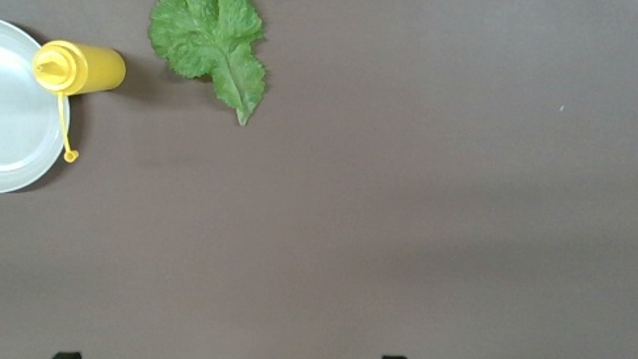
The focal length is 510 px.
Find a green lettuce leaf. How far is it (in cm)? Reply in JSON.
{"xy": [206, 25], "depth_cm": 56.3}
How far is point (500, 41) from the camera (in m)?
0.574
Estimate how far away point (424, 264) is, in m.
0.638
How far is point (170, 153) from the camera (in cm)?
61.0
